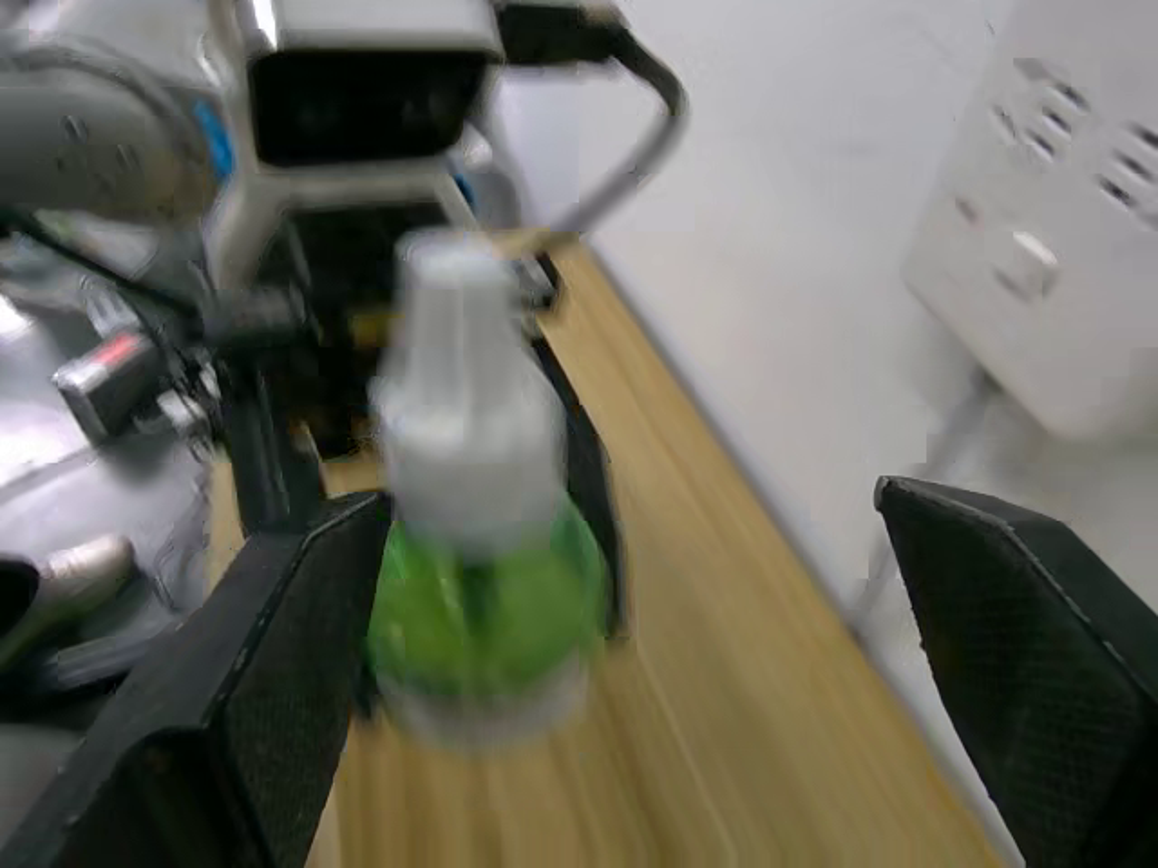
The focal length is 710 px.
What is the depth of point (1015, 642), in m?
0.07
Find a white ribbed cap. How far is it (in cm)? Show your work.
Position in the image: (464, 402)
Opposite edges: (375, 409), (543, 376)
Apparent span = √((543 - 375)² + (409 - 376)²) = 171 px
Real span ≈ 2.5 cm
Distance from the camera = focal length × real span / apparent span = 710 × 2.5 / 171 = 10.4 cm
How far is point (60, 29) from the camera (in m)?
0.20
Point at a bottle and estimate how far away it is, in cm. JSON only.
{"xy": [484, 637], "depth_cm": 10.9}
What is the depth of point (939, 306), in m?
0.23
